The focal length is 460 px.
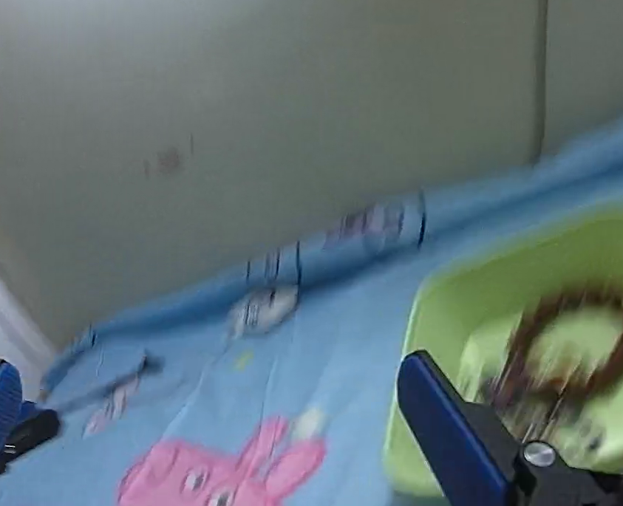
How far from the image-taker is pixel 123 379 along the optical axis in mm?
572

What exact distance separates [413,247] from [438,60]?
0.18m

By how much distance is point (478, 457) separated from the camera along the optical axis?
0.08 meters

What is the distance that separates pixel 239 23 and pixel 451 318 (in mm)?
325

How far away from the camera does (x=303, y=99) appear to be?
430 mm

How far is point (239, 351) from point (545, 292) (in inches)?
12.69

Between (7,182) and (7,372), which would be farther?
(7,182)

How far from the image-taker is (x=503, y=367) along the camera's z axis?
0.26m

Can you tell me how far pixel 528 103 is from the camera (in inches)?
14.72

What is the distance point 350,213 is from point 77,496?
1.385ft

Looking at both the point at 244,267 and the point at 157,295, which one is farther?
the point at 157,295

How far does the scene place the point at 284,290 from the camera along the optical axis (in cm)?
52.9

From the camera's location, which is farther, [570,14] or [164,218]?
[164,218]

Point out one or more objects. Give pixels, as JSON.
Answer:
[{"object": "brown bead bracelet", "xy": [573, 343]}]

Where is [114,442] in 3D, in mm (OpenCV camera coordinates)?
(-212, 219, 446)

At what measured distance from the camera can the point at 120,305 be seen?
68.9 cm

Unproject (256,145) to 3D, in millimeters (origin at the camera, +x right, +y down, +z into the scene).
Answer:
(-57, -114, 471)

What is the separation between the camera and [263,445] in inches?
13.27
